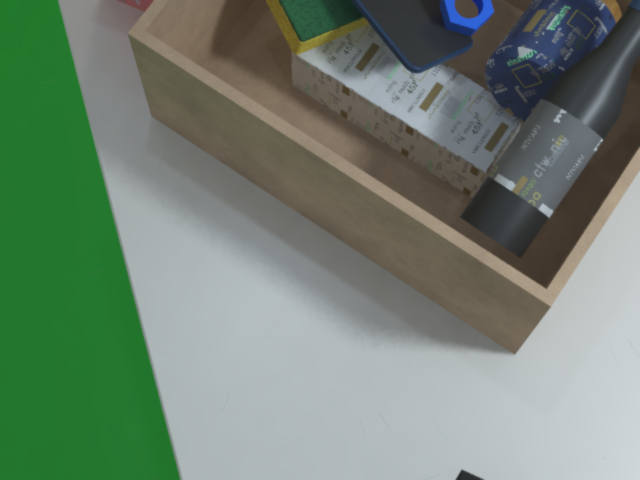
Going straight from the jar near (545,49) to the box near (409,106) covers thirteen centimetres.
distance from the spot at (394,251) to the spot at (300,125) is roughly seventeen centimetres
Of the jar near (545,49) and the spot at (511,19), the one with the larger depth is the spot at (511,19).
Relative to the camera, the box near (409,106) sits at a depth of one hundred eleven centimetres.
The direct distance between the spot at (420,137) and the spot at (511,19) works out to nineteen centimetres.
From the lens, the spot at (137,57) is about one hundred six centimetres away.
